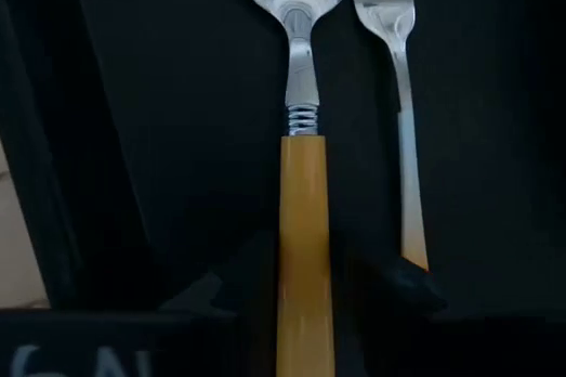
Q1. Would moving the spoon seen at [303, 257] leftward in the camera view bring it horizontally closer to the fork seen at [409, 139]?
A1. No.

Q2. When shrinking the frame from the left edge only, which survives the crop longest, the spoon seen at [303, 257] or the fork seen at [409, 139]?
A2. The fork.

